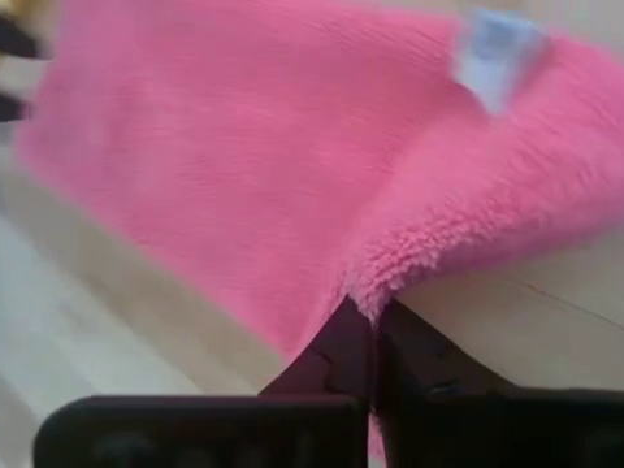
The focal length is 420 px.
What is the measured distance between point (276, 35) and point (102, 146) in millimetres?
118

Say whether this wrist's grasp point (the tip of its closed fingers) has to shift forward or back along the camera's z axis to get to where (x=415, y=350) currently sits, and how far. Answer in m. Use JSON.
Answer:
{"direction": "back", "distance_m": 0.036}

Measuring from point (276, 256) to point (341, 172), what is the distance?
44 millimetres

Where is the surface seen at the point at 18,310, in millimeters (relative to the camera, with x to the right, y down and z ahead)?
(-185, 48, 268)

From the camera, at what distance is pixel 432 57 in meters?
0.145

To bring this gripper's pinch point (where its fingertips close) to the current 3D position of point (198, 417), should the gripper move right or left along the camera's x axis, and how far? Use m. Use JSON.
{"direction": "left", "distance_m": 0.023}

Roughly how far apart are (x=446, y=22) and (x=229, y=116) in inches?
3.77

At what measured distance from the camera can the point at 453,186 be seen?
0.126m

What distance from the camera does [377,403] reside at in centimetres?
8.6

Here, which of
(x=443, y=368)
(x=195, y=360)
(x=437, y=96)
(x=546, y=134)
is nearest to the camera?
(x=443, y=368)

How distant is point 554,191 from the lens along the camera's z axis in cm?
11.8

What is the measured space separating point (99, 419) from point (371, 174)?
0.132 m

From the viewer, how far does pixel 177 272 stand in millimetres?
202

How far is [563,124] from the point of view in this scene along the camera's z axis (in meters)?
0.121

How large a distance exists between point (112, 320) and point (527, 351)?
0.199 meters

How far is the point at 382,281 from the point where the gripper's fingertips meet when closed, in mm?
12

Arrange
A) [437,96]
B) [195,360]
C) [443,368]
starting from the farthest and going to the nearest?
[195,360] > [437,96] > [443,368]

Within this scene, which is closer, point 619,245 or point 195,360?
point 619,245

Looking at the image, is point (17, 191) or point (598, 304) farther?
point (17, 191)

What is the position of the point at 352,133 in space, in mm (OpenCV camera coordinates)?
(16, -38, 161)

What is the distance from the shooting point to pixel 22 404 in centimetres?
26.1

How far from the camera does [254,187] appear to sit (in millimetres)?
180

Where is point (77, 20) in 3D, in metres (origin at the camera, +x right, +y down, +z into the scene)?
(-0.133, -0.122, 0.242)

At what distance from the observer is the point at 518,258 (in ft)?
0.445

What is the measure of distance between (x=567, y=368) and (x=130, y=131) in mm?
215

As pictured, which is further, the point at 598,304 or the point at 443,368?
the point at 598,304

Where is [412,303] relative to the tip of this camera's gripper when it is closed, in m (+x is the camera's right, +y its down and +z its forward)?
(0.024, 0.006, 0.044)
